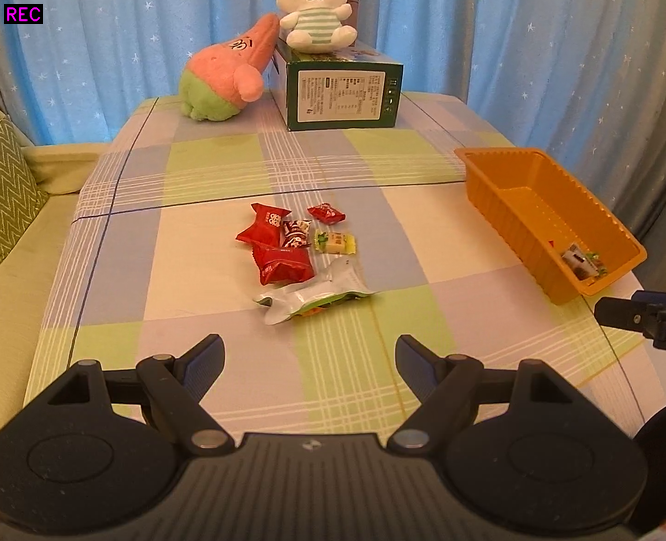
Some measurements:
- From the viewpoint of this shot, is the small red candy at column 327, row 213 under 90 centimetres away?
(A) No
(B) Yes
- B
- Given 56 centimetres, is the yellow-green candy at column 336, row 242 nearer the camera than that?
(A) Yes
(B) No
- A
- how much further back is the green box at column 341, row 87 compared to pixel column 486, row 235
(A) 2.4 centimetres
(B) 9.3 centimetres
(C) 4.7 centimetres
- B
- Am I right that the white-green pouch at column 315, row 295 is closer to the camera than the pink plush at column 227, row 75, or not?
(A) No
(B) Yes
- B
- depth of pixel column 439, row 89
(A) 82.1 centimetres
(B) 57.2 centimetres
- A
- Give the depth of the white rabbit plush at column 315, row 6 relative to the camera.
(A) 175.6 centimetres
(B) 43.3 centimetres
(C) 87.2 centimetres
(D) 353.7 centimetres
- B
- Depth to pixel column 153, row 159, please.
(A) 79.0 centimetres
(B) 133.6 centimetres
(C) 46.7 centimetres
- C
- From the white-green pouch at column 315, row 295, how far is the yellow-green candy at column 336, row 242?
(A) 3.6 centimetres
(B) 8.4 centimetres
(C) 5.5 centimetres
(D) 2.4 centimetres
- B
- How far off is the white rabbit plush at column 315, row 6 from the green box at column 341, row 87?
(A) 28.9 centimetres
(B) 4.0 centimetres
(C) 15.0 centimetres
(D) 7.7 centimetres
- C
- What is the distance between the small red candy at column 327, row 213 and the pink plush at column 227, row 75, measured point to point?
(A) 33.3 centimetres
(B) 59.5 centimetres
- A
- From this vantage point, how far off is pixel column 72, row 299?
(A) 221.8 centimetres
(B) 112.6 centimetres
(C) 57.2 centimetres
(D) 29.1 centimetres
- D
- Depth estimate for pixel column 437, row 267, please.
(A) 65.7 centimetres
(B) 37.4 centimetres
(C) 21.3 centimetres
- B
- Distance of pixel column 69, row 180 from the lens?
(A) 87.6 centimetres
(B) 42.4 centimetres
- A
